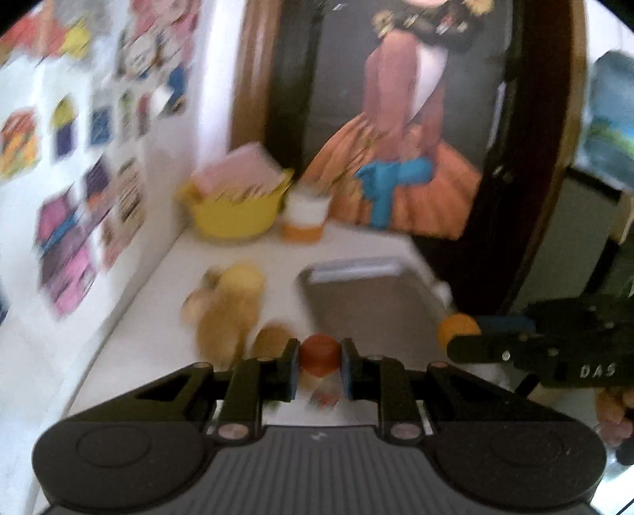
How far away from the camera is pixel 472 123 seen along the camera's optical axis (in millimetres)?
752

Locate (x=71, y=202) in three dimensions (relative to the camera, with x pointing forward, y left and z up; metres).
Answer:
(0.188, 0.221, 0.065)

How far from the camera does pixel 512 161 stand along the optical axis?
801 millimetres

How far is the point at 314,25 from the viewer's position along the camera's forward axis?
587mm

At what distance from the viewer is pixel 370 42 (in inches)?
24.40

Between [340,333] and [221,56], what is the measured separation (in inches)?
23.35

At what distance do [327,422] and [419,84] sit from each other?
870 millimetres

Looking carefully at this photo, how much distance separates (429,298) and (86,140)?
489 mm

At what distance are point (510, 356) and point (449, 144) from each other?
0.851m

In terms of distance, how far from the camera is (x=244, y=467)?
1.84 inches

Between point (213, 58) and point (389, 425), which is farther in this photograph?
point (213, 58)

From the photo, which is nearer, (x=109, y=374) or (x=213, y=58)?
(x=109, y=374)

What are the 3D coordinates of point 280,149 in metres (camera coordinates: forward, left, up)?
(0.789, 0.109, 0.362)

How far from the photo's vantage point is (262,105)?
53.2 cm

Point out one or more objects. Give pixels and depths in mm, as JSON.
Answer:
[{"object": "framed painting", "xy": [396, 131], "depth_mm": 768}, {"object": "orange", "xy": [456, 328], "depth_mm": 173}, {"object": "small red fruit", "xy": [319, 353], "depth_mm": 130}]

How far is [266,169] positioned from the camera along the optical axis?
53.2 centimetres

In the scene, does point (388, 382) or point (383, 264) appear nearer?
point (388, 382)

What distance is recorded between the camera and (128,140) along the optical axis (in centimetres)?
27.8
